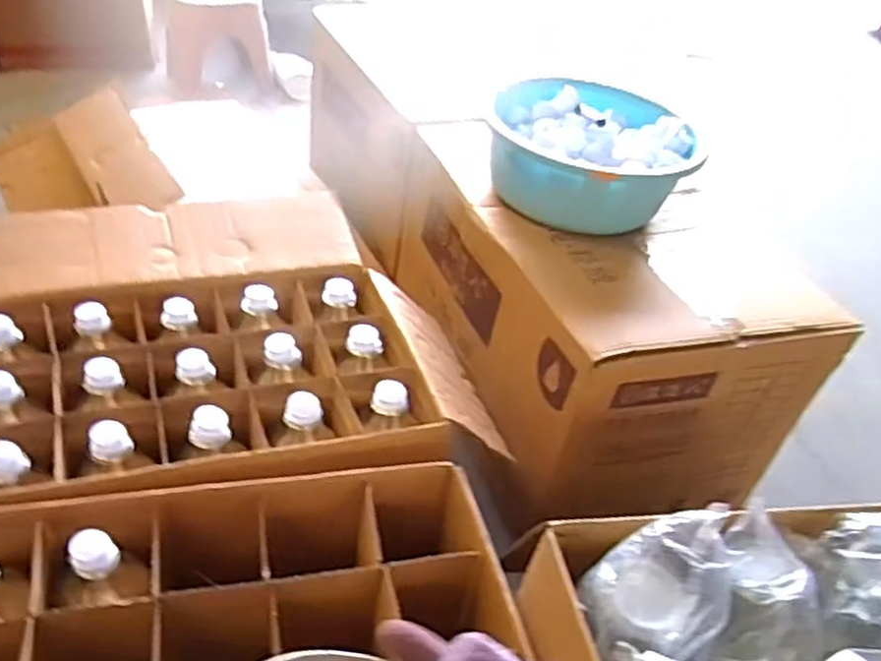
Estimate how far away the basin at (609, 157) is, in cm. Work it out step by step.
Edges: (489, 156), (706, 156)
Actual size ≈ 37.5 cm
Apparent size = 706 − 489 = 217 px
Focal length ≈ 760 px
Distance = focal length × actual size ÷ apparent size = 760 × 37.5 ÷ 217 = 131.3 cm
